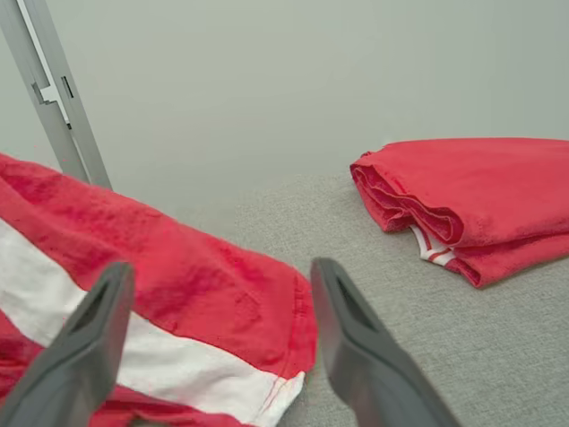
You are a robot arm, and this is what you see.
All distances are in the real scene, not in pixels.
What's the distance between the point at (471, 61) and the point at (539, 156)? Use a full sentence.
The real-world distance between the point at (471, 61) and the point at (539, 156) is approximately 20.5 inches.

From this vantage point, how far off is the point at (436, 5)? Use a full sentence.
The point at (436, 5) lies at roughly 31.3 inches from the camera.

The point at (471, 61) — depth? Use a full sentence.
The point at (471, 61) lies at roughly 33.6 inches from the camera.

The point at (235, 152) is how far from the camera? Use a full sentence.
The point at (235, 152) lies at roughly 32.1 inches from the camera.

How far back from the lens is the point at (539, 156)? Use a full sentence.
The camera sees the point at (539, 156) at a depth of 15.7 inches.

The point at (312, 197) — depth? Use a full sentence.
Measured from the camera, the point at (312, 197) is 17.6 inches away.

